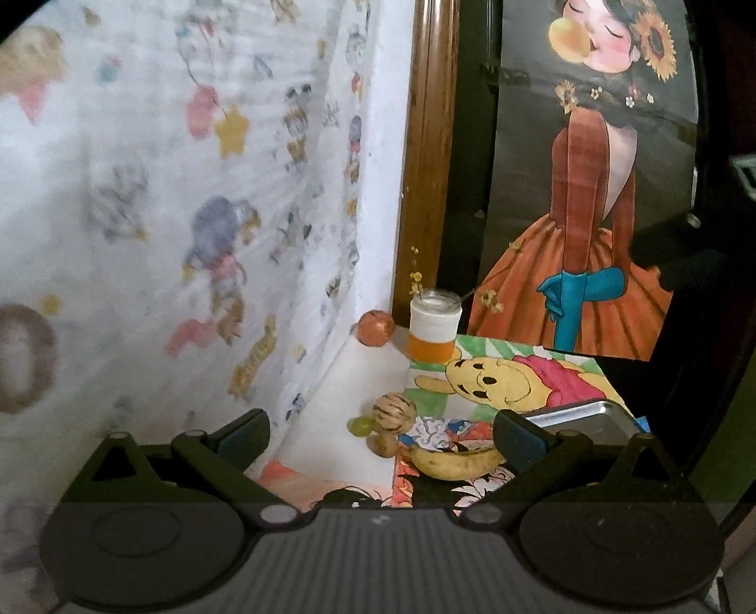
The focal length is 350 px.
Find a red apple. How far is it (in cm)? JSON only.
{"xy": [375, 327], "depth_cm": 57.4}
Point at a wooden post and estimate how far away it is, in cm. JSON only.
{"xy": [425, 156], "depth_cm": 52.8}
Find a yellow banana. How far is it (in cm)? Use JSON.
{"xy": [456, 464], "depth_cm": 32.5}
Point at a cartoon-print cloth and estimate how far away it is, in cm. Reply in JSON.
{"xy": [165, 212], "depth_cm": 12.0}
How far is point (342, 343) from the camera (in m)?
0.572
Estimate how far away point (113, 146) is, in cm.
8.3
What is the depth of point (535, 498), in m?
0.061
